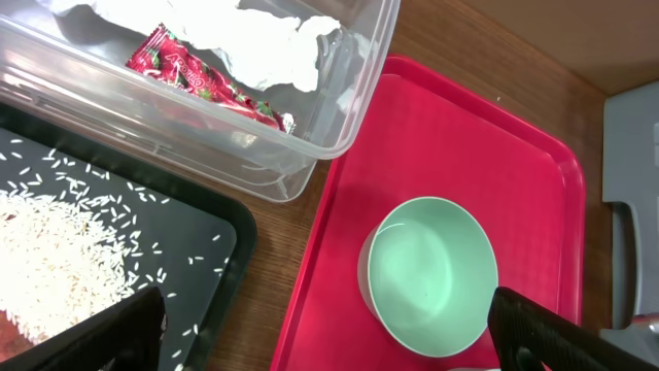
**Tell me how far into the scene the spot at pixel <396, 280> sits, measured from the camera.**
About 29.4 cm.

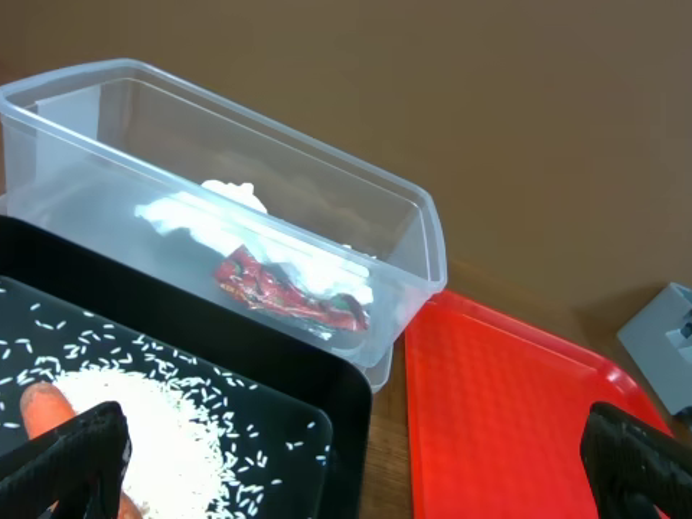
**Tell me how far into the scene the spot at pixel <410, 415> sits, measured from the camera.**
About 35.4 cm.

